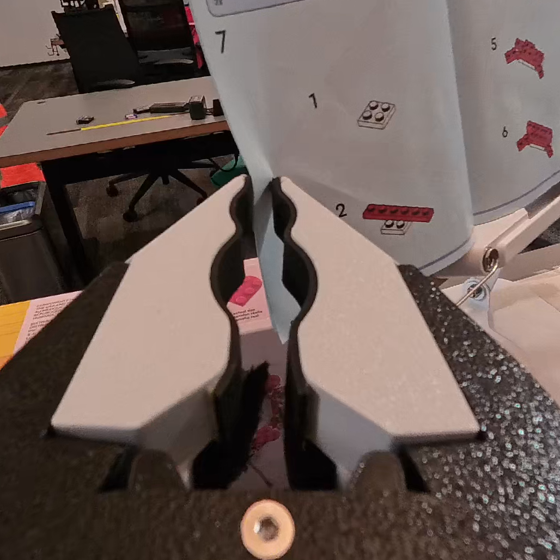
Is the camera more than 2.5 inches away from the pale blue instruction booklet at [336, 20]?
yes

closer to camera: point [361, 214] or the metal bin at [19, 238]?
That's point [361, 214].

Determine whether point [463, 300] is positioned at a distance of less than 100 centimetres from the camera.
yes

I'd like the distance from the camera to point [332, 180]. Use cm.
About 15.2 centimetres.

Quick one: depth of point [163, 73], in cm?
Somewhere near 228.7 centimetres.

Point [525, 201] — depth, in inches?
About 8.6 inches from the camera.

